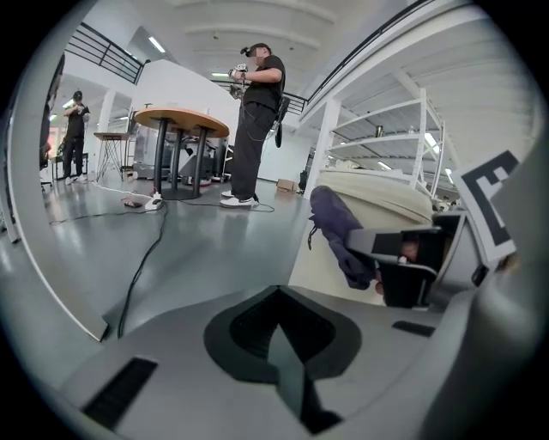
How far away from the viewer does the cloth at (337, 225) sit?
The camera depth at the cloth at (337, 225) is 6.4 inches.
How far does the camera sit from the spot at (226, 242)?
Looking through the camera, the spot at (226, 242) is about 25.0 inches away.
Distance to the spot at (221, 138) exceeds distance to the spot at (274, 111) by how much?
In this image, the spot at (221, 138) is behind the spot at (274, 111) by roughly 49.3 inches.
Camera-wise, the spot at (165, 163) or the spot at (294, 241), which is closer?
Of the spot at (165, 163) and the spot at (294, 241), the one in front from the camera's view is the spot at (294, 241).
i need the depth for the spot at (212, 244)
Along the camera's viewing axis, the spot at (212, 244) is 23.0 inches out.
